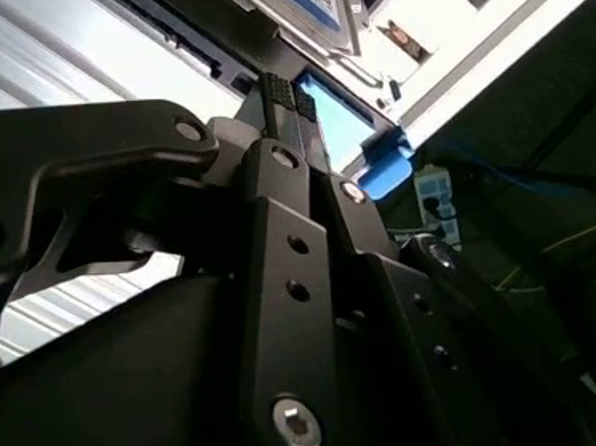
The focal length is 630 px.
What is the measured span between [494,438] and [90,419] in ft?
0.154

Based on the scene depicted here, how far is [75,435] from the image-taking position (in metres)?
0.062

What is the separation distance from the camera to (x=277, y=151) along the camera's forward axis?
0.410 ft

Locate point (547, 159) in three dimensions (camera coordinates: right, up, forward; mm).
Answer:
(497, 131, 1305)

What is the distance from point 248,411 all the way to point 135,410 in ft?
0.040

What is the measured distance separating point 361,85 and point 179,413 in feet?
0.435

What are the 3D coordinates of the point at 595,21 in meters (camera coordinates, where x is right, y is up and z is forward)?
(0.524, 0.357, 1.131)

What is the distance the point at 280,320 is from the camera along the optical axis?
0.263 feet

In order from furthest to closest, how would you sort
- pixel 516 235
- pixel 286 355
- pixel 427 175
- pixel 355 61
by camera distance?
pixel 516 235, pixel 427 175, pixel 355 61, pixel 286 355

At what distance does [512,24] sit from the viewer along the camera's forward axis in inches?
12.88

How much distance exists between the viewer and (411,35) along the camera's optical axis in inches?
12.98

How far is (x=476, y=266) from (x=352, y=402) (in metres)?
1.469

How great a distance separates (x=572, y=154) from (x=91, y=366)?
1.365m

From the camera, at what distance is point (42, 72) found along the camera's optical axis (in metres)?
0.333

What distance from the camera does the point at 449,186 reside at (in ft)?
4.455

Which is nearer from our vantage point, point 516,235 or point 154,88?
point 154,88

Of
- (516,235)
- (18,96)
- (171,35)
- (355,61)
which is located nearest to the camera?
(171,35)

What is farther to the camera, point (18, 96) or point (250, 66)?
point (18, 96)

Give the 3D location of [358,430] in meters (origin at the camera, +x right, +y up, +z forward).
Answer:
(0.007, -0.025, 0.080)

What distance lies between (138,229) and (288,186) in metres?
0.028

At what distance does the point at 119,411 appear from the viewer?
66mm

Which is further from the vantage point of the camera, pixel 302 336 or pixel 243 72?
pixel 243 72

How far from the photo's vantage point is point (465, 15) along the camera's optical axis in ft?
1.062
